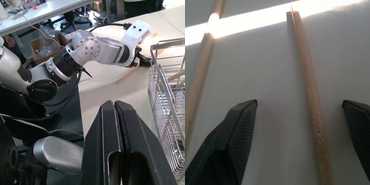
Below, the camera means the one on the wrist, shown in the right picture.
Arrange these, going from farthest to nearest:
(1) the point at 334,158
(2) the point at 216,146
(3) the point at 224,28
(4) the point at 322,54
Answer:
(3) the point at 224,28
(4) the point at 322,54
(1) the point at 334,158
(2) the point at 216,146

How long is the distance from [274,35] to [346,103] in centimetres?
8.3

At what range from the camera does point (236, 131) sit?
0.067 m

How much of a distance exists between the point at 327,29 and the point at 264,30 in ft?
0.182

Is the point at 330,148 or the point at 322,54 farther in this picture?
the point at 322,54

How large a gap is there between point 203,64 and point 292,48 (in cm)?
7.6

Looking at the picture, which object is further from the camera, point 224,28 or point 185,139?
point 224,28

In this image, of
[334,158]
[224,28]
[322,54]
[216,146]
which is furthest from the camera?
[224,28]

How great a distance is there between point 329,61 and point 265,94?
0.053m

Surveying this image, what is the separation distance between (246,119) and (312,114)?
1.65 inches

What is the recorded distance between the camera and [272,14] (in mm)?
144

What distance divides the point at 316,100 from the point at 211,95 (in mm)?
78

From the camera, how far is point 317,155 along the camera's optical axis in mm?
88

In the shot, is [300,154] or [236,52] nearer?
[300,154]

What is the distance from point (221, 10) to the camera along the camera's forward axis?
0.161 metres

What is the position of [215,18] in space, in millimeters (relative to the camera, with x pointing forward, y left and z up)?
(154, 61, 73)

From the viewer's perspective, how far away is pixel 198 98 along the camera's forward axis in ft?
0.397

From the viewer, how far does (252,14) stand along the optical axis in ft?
0.490

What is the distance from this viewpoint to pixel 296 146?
0.303ft

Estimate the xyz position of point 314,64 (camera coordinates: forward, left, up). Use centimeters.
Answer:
(11.3, -2.8, 2.1)

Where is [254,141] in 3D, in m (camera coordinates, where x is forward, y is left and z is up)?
(0.098, 0.014, -0.031)

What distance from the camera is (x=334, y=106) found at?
9.7 centimetres

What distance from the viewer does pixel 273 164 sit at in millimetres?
91
